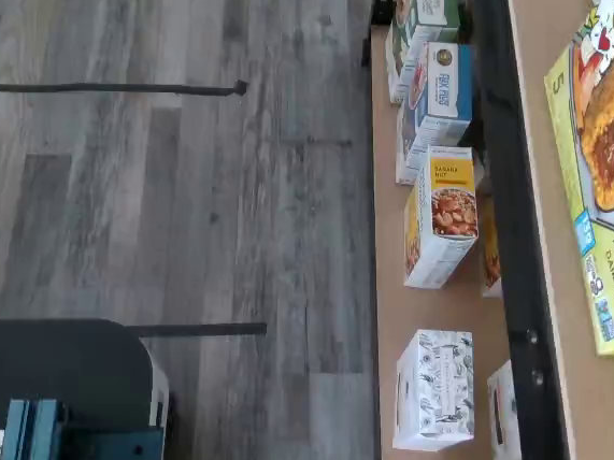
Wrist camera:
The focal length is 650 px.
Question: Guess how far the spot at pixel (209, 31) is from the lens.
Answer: Approx. 105.5 centimeters

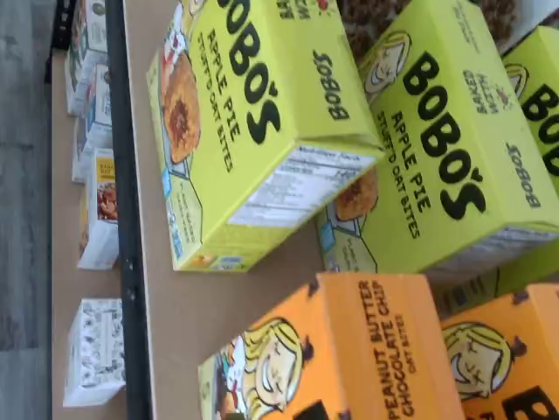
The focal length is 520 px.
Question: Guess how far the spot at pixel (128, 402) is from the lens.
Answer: Approx. 33.3 centimeters

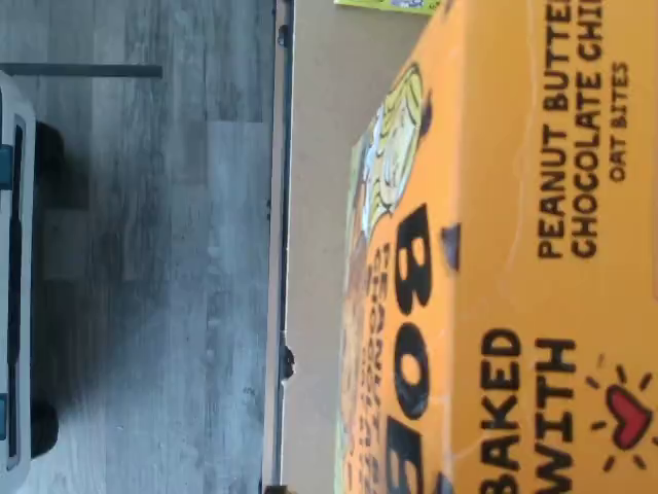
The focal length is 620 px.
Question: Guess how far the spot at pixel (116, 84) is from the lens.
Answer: Approx. 96.7 centimeters

